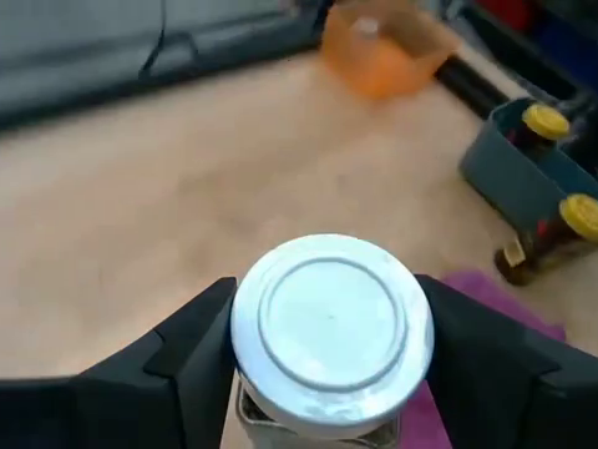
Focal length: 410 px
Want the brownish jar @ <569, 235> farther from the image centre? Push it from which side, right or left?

left

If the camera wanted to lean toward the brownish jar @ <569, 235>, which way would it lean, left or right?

right

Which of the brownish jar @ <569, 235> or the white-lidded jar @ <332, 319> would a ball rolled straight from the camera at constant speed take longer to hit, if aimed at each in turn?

the brownish jar

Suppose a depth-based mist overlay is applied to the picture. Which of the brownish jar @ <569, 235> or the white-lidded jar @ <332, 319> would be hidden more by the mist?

the brownish jar

